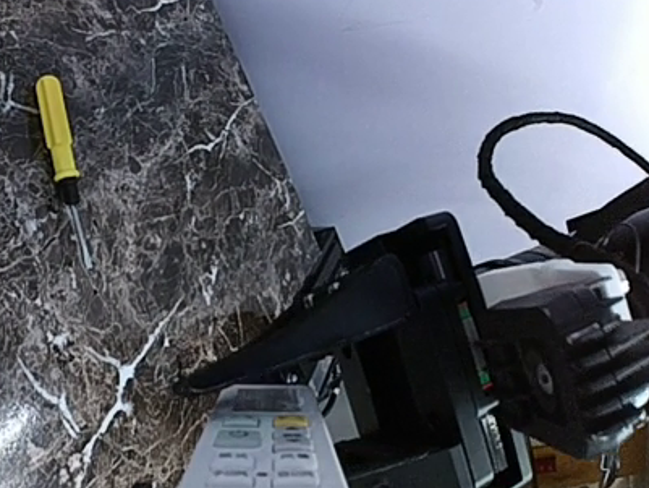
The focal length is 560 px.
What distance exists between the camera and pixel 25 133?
0.35 meters

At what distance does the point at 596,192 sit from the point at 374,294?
2.194 ft

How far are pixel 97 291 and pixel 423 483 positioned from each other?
29.8 centimetres

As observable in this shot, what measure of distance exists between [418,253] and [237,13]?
649 millimetres

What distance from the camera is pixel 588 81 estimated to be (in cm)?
65.7

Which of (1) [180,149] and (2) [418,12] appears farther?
(2) [418,12]

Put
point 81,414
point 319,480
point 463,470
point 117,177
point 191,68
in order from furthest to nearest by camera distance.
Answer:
point 191,68 > point 117,177 > point 81,414 > point 463,470 > point 319,480

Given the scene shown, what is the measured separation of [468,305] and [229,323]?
390mm

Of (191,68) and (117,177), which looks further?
(191,68)

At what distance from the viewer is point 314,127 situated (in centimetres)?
78.5

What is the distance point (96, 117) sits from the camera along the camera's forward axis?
421 millimetres

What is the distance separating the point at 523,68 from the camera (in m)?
0.67

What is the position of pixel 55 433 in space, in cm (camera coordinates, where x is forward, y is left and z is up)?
(32.0, 17.2, -12.7)

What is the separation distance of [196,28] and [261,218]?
23.7 centimetres

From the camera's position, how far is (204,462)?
117 mm

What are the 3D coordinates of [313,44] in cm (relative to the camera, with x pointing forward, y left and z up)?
(72.9, 1.1, 27.2)

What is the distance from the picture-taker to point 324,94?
759 millimetres

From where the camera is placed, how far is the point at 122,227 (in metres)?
0.43

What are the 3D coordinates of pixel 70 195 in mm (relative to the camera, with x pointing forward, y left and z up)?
(364, 179, 34)

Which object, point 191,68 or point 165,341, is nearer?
point 165,341

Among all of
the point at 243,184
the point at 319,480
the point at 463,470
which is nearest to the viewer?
the point at 319,480

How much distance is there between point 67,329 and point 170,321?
116 millimetres

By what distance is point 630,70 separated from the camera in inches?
24.95
